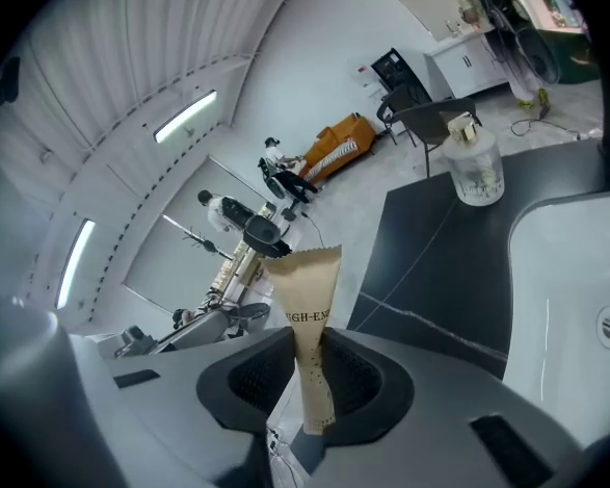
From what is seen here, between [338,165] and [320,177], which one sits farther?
[320,177]

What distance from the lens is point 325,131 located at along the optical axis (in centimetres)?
259.0

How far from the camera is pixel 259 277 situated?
3108 mm

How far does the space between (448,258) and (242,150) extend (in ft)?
14.45

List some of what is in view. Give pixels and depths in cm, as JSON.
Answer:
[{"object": "paper-wrapped toothbrush", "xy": [307, 316], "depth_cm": 9.9}]

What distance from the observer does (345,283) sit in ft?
4.26

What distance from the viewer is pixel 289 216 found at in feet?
11.08

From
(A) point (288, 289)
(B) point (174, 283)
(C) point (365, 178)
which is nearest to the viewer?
(A) point (288, 289)

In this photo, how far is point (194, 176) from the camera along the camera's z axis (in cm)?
302.6

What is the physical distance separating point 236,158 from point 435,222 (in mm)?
4246

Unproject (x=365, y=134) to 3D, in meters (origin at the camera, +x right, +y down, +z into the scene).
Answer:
(0.941, -1.750, 2.128)

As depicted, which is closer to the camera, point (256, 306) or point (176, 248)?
point (256, 306)

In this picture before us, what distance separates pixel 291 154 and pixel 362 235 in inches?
119.35

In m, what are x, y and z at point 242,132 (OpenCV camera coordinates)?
(-1.578, -2.796, 3.371)

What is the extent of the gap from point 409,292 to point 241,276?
2725 millimetres

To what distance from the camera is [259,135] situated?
330.4 cm

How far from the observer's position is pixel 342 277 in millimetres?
1369

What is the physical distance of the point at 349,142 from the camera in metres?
2.17
